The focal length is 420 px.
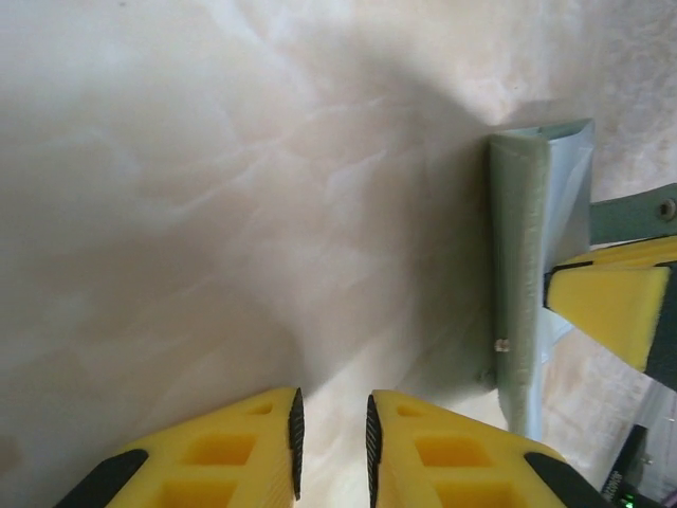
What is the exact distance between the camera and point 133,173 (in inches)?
2.61

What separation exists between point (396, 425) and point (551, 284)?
0.118m

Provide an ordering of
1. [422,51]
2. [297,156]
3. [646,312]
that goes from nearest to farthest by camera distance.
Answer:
1. [297,156]
2. [422,51]
3. [646,312]

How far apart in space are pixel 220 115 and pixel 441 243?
0.079 metres

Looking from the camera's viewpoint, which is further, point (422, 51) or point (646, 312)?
point (646, 312)

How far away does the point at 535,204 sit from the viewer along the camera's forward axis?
0.122 m

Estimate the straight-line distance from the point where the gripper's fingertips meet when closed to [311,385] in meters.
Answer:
0.009

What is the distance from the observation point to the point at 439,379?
139mm

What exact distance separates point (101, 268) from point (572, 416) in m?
0.281

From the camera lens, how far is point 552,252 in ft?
0.552

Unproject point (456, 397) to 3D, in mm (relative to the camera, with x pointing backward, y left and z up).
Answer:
(-149, -45, -50)

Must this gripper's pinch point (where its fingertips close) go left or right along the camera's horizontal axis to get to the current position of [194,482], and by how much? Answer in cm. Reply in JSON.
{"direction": "left", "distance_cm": 2.0}

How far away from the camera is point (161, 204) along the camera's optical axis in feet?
0.229

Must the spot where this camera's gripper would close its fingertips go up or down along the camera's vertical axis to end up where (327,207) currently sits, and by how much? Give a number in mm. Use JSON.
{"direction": "up", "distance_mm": 46}

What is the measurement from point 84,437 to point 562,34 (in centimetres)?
20.4

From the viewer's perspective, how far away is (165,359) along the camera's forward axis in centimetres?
7.4

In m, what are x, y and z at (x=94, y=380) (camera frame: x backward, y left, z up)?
(-0.067, 0.038, -0.020)

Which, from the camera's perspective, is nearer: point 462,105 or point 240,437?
point 240,437

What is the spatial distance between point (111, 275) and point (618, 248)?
192 mm

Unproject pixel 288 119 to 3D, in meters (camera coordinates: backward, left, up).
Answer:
(-0.084, 0.009, 0.028)

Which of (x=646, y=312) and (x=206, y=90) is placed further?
(x=646, y=312)

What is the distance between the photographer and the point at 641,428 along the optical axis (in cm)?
40.0

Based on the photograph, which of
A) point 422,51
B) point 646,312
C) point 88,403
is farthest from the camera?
point 646,312

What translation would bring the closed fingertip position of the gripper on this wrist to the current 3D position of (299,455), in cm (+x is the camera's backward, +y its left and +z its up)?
(0.1, 0.8, -1.0)

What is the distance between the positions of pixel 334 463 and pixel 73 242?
0.276 ft

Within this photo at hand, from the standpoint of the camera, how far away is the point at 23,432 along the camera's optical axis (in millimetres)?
61

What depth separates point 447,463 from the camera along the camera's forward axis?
0.233ft
